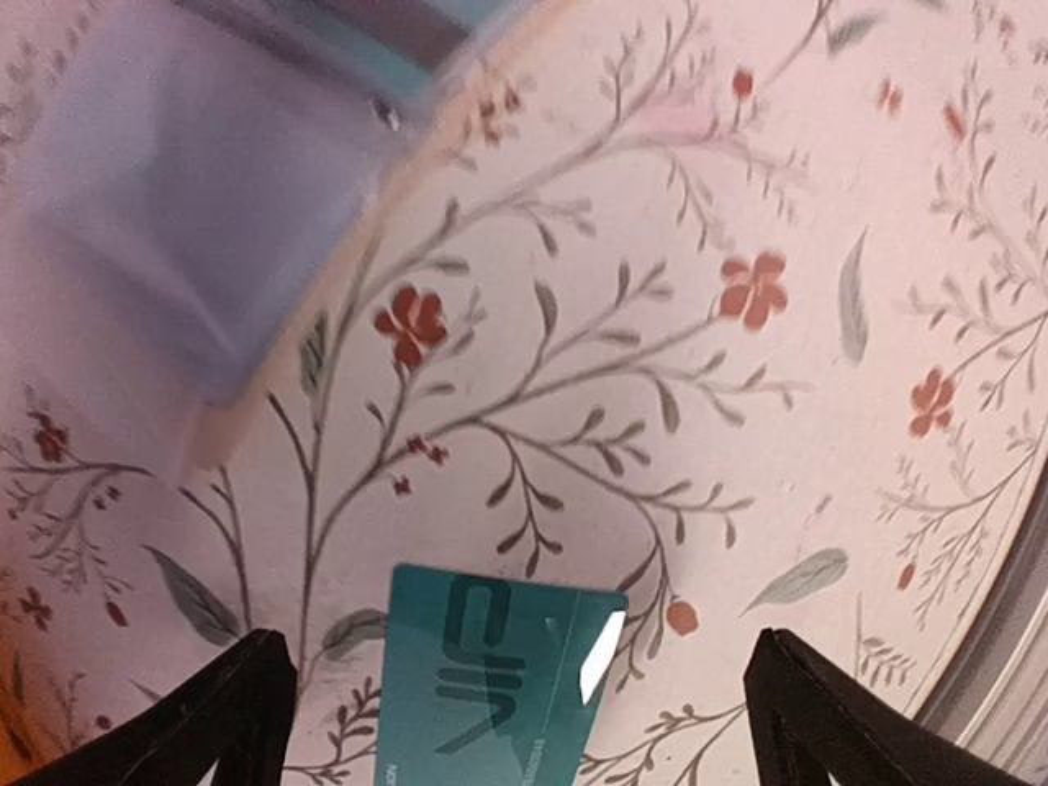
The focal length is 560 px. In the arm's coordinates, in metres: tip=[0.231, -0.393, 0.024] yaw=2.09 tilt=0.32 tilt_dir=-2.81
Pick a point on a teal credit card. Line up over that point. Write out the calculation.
Teal credit card: at (496, 664)
Where the gripper would land: (514, 601)
Gap right in the picture ≈ -0.004 m
Gap up in the picture ≈ -0.017 m
Picture right, in the arm's axes = (cos(yaw), sin(yaw)) = (cos(2.09), sin(2.09)) = (-0.496, 0.868)
Picture up, in the arm's axes = (-sin(yaw), cos(yaw)) = (-0.868, -0.496)
Move = gap right × picture right + gap up × picture up = -0.004 × (-0.496, 0.868) + (-0.017) × (-0.868, -0.496) = (0.017, 0.005) m
Goal = tip + move = (0.231, -0.393) + (0.017, 0.005) = (0.248, -0.388) m
Distance to move = √(0.017² + 0.005²) = 0.018 m
Lined up already (within 0.02 m)? 0.018 < 0.02, so yes
